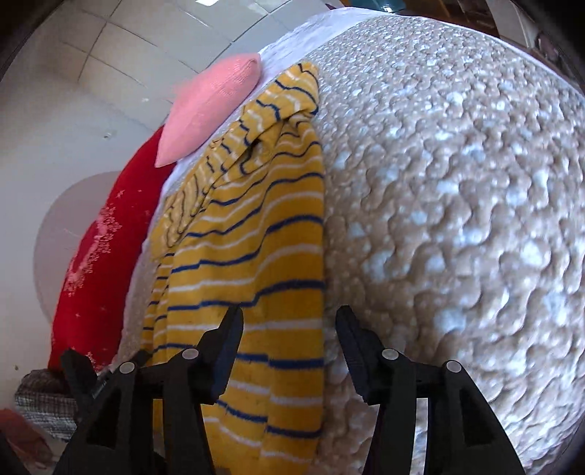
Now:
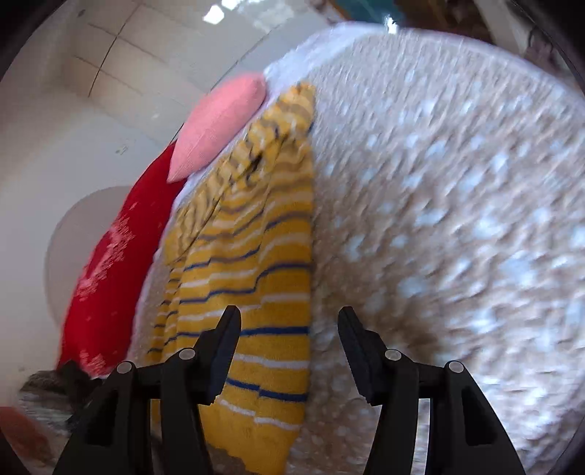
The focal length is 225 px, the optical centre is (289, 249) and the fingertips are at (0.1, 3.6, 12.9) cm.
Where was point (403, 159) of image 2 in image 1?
[434, 159]
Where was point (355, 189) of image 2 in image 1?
[376, 190]
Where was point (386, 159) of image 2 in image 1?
[413, 156]
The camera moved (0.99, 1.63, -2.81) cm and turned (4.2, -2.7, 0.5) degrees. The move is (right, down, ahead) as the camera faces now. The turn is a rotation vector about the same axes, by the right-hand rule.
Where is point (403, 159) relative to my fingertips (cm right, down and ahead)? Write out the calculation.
In image 1: (434, 159)
Lens distortion: too large to triangulate
Depth ≈ 12.7 cm
Right of the camera ≈ 7.6 cm
Down from the camera ≈ -6.0 cm
Offset = (right, down, depth) − fingertips = (7.6, -6.0, 12.7) − (0.1, 3.6, 12.9) = (7.5, -9.6, -0.2) cm
Is that point where the fingertips would close? no
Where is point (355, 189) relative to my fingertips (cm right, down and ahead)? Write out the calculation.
In image 1: (376, 190)
Lens distortion: too large to triangulate
Depth ≈ 14.7 cm
Right of the camera ≈ 4.6 cm
Down from the camera ≈ -4.1 cm
Offset = (right, down, depth) − fingertips = (4.6, -4.1, 14.7) − (0.1, 3.6, 12.9) = (4.5, -7.7, 1.8) cm
Is that point where the fingertips would close? no
